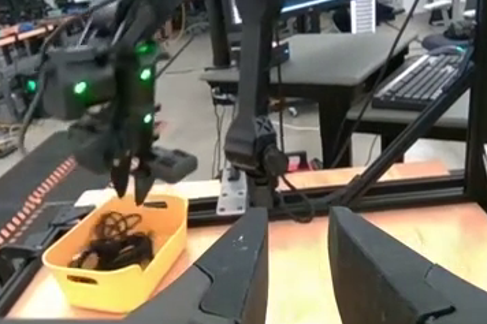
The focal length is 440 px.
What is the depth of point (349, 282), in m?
0.087
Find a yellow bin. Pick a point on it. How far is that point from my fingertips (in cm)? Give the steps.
Where the fingertips would meet: pixel (297, 234), depth ≈ 11.0 cm
Yellow bin: pixel (99, 290), depth ≈ 56.0 cm
Forward = object depth - fingertip depth = 56.0 - 11.0 = 45.0 cm
Right of the fingertips ≈ -21.0 cm
Down from the fingertips ≈ 15.0 cm
Distance = sqrt(forward^2 + right^2 + down^2) = sqrt(45.0^2 + (-21.0)^2 + 15.0^2) = 51.9 cm
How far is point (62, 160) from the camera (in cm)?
330.9
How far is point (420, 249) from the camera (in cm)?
63.6
